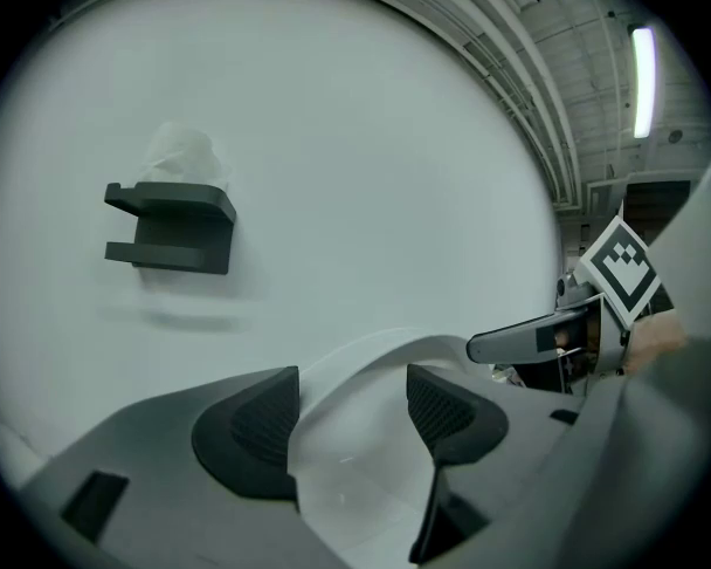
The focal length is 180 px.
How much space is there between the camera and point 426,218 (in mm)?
403

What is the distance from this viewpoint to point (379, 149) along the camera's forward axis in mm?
335

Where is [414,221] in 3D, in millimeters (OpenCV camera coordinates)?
(138, -146, 386)

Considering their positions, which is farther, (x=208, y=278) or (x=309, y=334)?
(x=309, y=334)

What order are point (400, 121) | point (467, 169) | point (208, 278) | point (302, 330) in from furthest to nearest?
point (467, 169), point (400, 121), point (302, 330), point (208, 278)

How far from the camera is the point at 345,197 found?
0.309 meters

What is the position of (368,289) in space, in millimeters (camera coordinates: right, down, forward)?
(26, 10, 342)

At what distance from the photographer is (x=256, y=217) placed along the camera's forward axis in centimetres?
24.7

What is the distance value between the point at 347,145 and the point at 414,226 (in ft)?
0.747

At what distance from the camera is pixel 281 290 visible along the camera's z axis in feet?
0.891

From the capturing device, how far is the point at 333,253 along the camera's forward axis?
0.307 metres

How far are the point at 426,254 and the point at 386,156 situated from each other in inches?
9.79

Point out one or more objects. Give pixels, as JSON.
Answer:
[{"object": "lid", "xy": [368, 362]}]

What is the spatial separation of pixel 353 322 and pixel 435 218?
0.335 meters

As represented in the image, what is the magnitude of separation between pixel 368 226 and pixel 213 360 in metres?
0.364

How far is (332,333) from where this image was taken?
0.314m

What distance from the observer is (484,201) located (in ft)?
1.798

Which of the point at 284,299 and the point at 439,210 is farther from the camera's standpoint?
the point at 439,210
